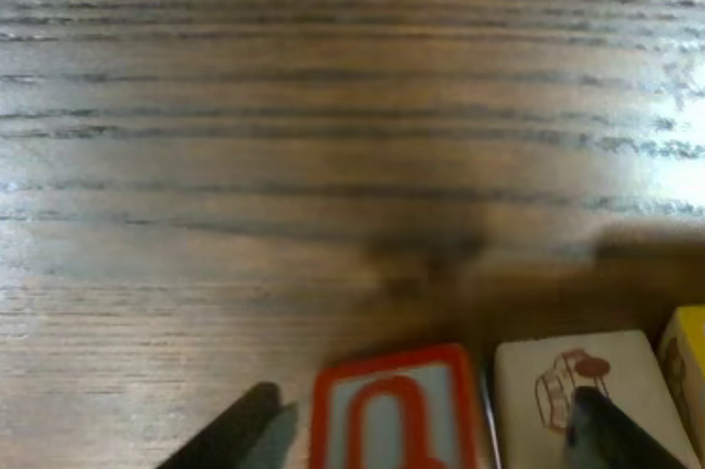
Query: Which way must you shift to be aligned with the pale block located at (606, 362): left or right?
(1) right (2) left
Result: (1) right
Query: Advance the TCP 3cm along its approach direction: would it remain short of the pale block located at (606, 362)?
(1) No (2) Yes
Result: (1) No
